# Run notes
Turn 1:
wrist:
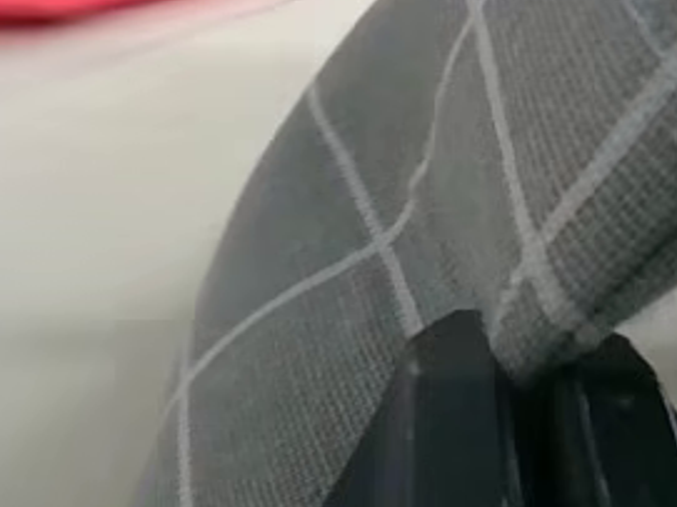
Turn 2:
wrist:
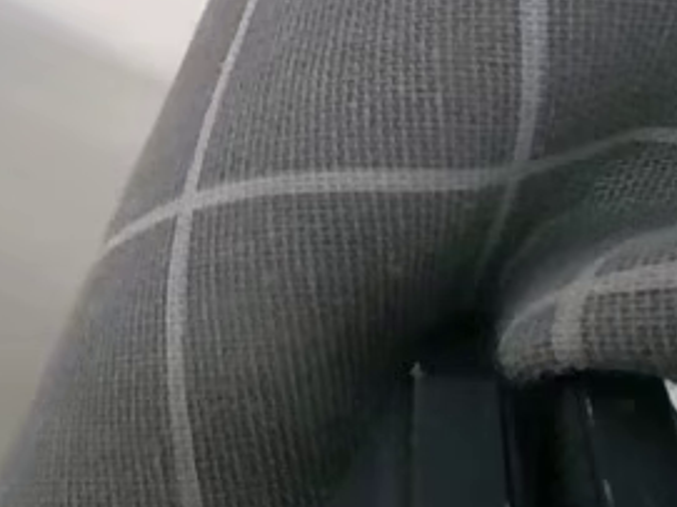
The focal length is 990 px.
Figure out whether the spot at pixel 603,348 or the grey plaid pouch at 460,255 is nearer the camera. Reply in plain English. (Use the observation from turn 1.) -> The spot at pixel 603,348 is in front.
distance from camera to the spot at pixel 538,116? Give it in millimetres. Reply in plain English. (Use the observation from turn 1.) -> About 86mm.
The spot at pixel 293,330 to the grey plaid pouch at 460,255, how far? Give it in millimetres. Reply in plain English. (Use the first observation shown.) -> I'd say 33mm.
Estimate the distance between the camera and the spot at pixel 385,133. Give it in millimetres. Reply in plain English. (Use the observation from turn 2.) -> Looks like 84mm.
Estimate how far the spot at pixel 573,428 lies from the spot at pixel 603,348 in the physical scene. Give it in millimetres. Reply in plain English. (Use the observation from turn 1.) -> Somewhere around 10mm.
